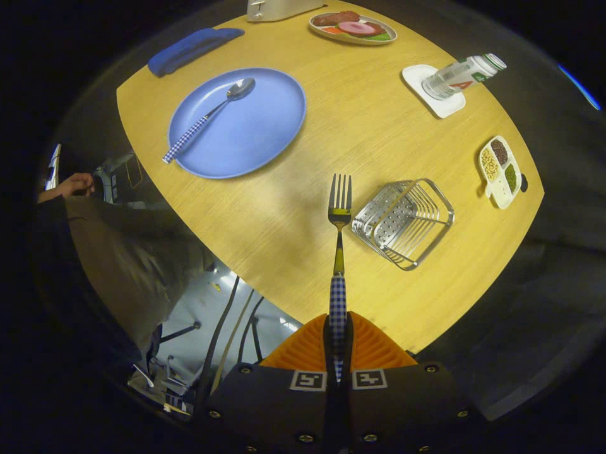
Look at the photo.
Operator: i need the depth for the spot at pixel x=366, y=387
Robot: approximately 5.0 centimetres
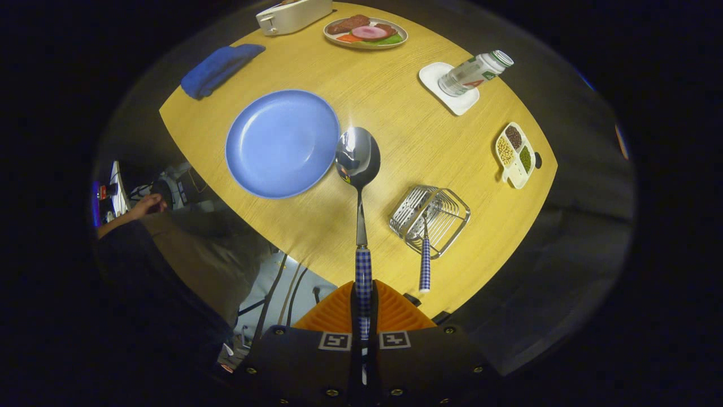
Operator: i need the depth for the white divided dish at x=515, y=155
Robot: approximately 33.1 centimetres
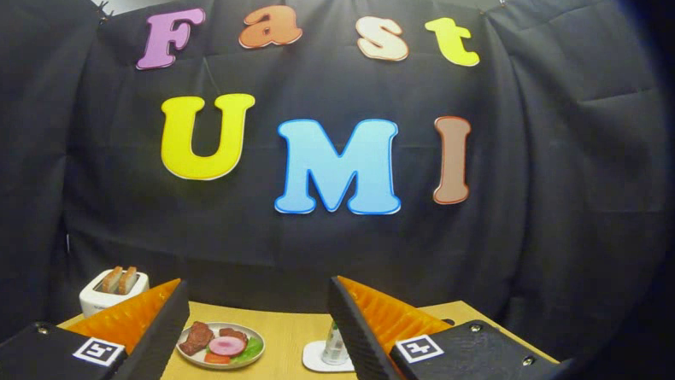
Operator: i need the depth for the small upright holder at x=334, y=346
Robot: approximately 49.7 centimetres
